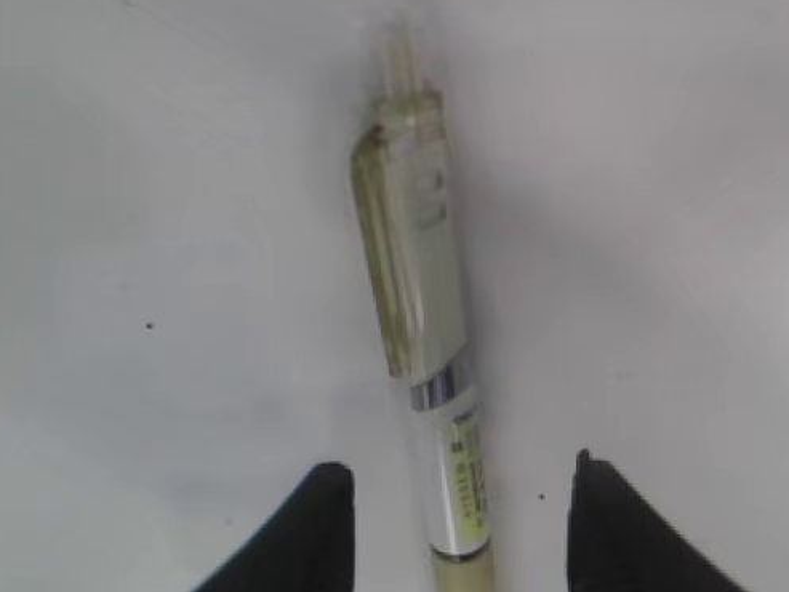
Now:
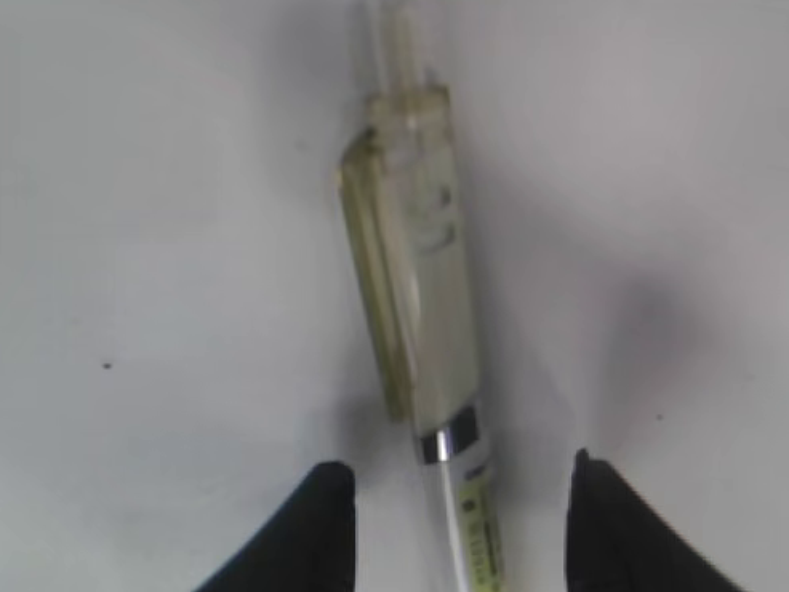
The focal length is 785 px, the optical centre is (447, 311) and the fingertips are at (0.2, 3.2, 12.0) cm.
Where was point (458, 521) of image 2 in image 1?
[447, 460]
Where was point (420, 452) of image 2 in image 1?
[415, 399]
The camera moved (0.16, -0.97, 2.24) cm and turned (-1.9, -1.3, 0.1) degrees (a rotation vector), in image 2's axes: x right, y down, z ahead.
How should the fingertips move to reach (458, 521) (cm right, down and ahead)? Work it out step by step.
Same point in image 1: (447, 460)
Lens distortion: small
Corrected for the turn = (447, 460) rotated by (1.9, 1.3, -0.1) degrees = (465, 433)
Disparity in y = 433 - 521 = -88 px
Pixels from centre = 433 - 311 = 122 px
Depth = (focal length * move down - pixels from centre * move ahead) / disparity = (785 * (-0.97) - 122 * 2.24) / (-88) = (-761.45 - 273.28) / (-88) = -1034.73 / (-88) = 11.8 cm
Right of the camera = (x - centre x) * depth / focal length = (458 - 447) * 11.8 / 785 = 0.2 cm
Down from the camera = (y - centre y) * depth / focal length = (521 - 311) * 11.8 / 785 = 3.2 cm
From the fingertips = (right, down, depth) - fingertips = (0.2, 3.2, 11.8) - (0.2, 3.2, 12.0) = (0.0, 0.0, -0.2) cm
Between the fingers? yes
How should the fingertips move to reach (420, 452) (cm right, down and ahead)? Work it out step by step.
Same point in image 1: (415, 399)
Lens distortion: small
Corrected for the turn = (415, 399) rotated by (1.9, 1.3, -0.1) degrees = (433, 373)
Disparity in y = 373 - 452 = -79 px
Pixels from centre = 373 - 311 = 62 px
Depth = (focal length * move down - pixels from centre * move ahead) / disparity = (785 * (-0.97) - 62 * 2.24) / (-79) = (-761.45 - 138.88) / (-79) = -900.33 / (-79) = 11.4 cm
Right of the camera = (x - centre x) * depth / focal length = (420 - 447) * 11.4 / 785 = -0.4 cm
Down from the camera = (y - centre y) * depth / focal length = (452 - 311) * 11.4 / 785 = 2.0 cm
From the fingertips = (right, down, depth) - fingertips = (-0.4, 2.0, 11.4) - (0.2, 3.2, 12.0) = (-0.6, -1.2, -0.6) cm
Between the fingers? maybe
